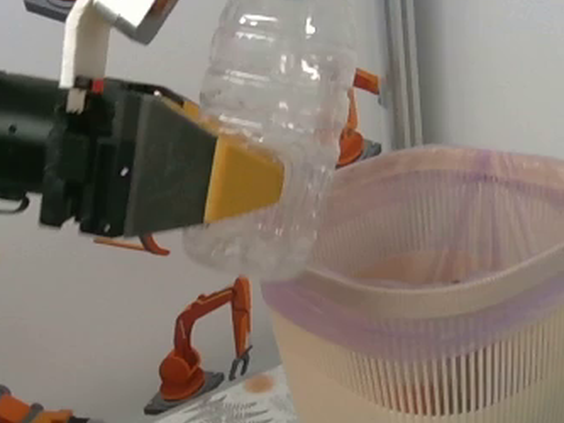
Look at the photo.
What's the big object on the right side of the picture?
It's a cream-coloured waste bin lined with a purplish plastic bag.
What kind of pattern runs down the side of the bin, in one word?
Stripes
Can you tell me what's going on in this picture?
A black gripper with yellow-orange fingertips is holding a clear plastic bottle beside a lined bin, with pictures of orange robot arms on the wall behind.
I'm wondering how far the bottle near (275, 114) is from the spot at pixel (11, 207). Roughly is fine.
525 millimetres
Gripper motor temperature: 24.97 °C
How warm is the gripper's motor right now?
24.97 °C
